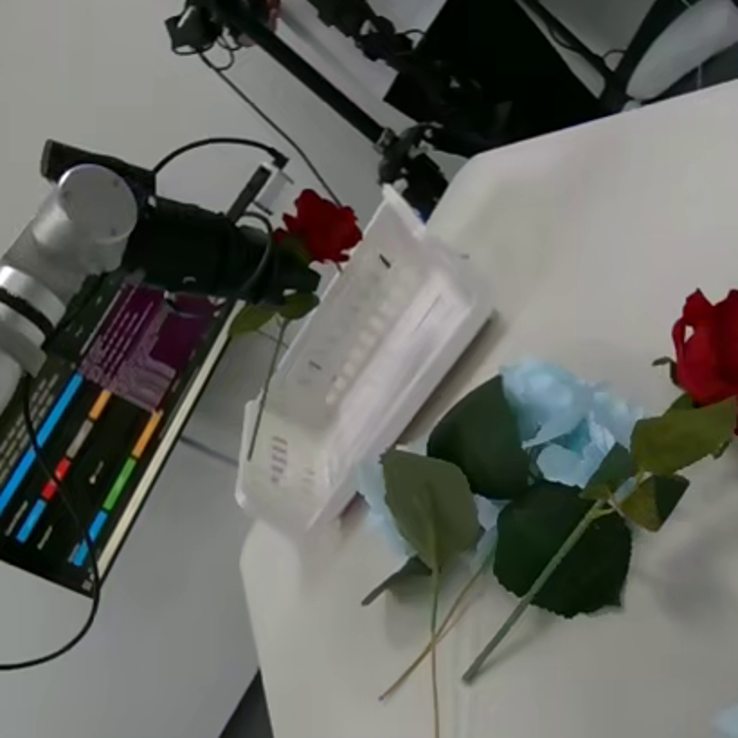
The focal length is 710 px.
[request] Any idea how wide the held red flower is? (in inches) Round it. Just the number.
[reply] 3
